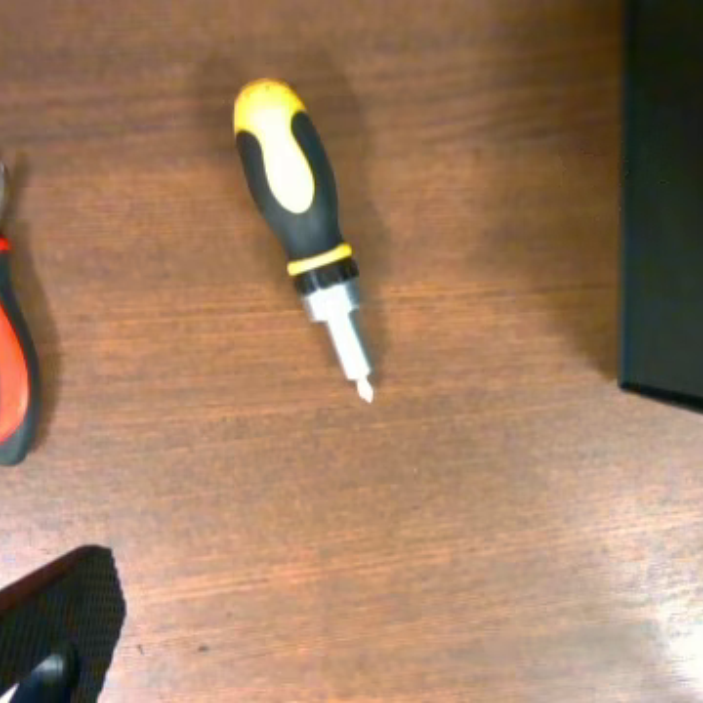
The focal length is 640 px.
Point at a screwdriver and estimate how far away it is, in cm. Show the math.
Location: (289, 174)
Edge pixels: (258, 81), (363, 398)
Size in pixels = sqrt((363 - 258)**2 + (398 - 81)**2) = 334 px
Actual size ~ 12.1 cm
Distance = focal length * actual size / size in pixels = 640 * 12.1 / 334 = 23.2 cm
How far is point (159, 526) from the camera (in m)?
0.248
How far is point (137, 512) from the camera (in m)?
0.247
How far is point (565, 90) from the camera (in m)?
0.257
